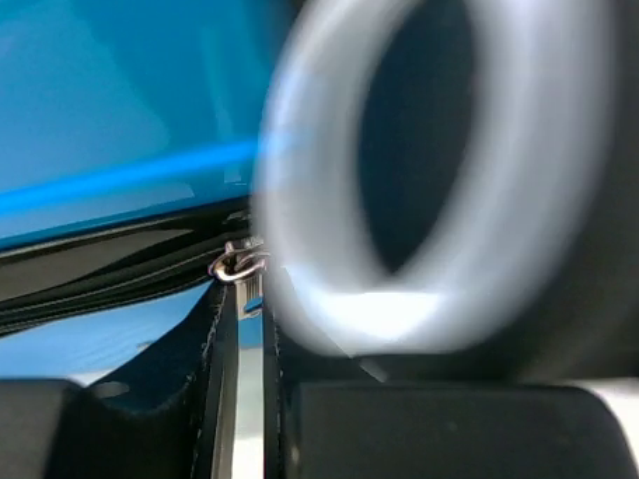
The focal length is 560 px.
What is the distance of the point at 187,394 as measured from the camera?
7.5 centimetres

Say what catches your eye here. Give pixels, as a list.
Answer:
- blurred wheel [437,125]
- black zipper band [31,279]

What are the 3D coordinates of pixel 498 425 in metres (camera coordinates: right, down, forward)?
(0.010, 0.011, 0.033)

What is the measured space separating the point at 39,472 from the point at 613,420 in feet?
0.11

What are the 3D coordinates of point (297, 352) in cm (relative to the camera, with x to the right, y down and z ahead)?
(-0.4, 1.9, 9.2)

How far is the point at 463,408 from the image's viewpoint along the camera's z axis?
0.03 meters

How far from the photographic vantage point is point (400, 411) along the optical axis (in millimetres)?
34

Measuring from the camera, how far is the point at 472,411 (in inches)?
1.33

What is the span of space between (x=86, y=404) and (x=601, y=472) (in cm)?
3.2

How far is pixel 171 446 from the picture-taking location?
0.199 ft

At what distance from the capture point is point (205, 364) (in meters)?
0.09

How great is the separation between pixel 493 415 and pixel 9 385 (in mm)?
29

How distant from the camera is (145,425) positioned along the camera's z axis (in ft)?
0.16

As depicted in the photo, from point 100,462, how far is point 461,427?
28 millimetres

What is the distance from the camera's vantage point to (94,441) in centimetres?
4.0
